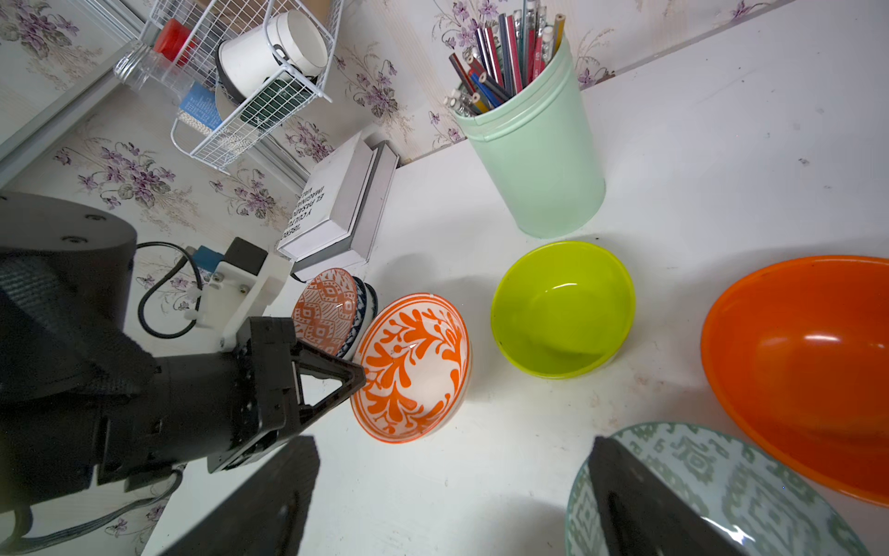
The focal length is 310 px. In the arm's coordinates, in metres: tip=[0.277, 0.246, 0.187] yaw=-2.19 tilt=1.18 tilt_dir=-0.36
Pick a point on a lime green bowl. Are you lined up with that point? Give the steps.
Lime green bowl: pixel (563, 307)
Where the gripper would land if lowered vertically: (565, 490)
Gap right in the picture ≈ 0.015 m
Gap up in the picture ≈ 0.134 m
Picture right, in the arm's axes = (cos(yaw), sin(yaw)) = (cos(-2.19), sin(-2.19)) = (-0.580, -0.814)
Picture up, in the arm's axes = (-sin(yaw), cos(yaw)) = (0.814, -0.580)
Move = gap right × picture right + gap up × picture up = 0.015 × (-0.580, -0.814) + 0.134 × (0.814, -0.580) = (0.100, -0.090) m
Goal = tip + move = (0.277, 0.246) + (0.100, -0.090) = (0.377, 0.156) m
Length of the move = √(0.100² + (-0.090)²) = 0.135 m
Lined up (within 0.02 m)? 0.135 ≥ 0.02, so no
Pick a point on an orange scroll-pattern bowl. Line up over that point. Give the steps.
Orange scroll-pattern bowl: pixel (415, 352)
Where the gripper would land if lowered vertically: (565, 490)
Gap right in the picture ≈ -0.118 m
Gap up in the picture ≈ 0.109 m
Picture right, in the arm's axes = (cos(yaw), sin(yaw)) = (cos(-2.19), sin(-2.19)) = (-0.580, -0.814)
Picture up, in the arm's axes = (-sin(yaw), cos(yaw)) = (0.814, -0.580)
Move = gap right × picture right + gap up × picture up = -0.118 × (-0.580, -0.814) + 0.109 × (0.814, -0.580) = (0.157, 0.033) m
Goal = tip + move = (0.277, 0.246) + (0.157, 0.033) = (0.434, 0.279) m
Length of the move = √(0.157² + 0.033²) = 0.160 m
Already lined up (within 0.02 m)? 0.160 ≥ 0.02, so no
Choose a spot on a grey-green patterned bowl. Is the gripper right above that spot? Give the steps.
Grey-green patterned bowl: pixel (745, 493)
Where the gripper would land if lowered vertically: (565, 490)
Gap right in the picture ≈ 0.085 m
Gap up in the picture ≈ -0.002 m
Picture right, in the arm's axes = (cos(yaw), sin(yaw)) = (cos(-2.19), sin(-2.19)) = (-0.580, -0.814)
Picture up, in the arm's axes = (-sin(yaw), cos(yaw)) = (0.814, -0.580)
Move = gap right × picture right + gap up × picture up = 0.085 × (-0.580, -0.814) + (-0.002) × (0.814, -0.580) = (-0.051, -0.068) m
Goal = tip + move = (0.277, 0.246) + (-0.051, -0.068) = (0.226, 0.178) m
Length of the move = √((-0.051)² + (-0.068)²) = 0.085 m
Lined up (within 0.02 m)? 0.085 ≥ 0.02, so no
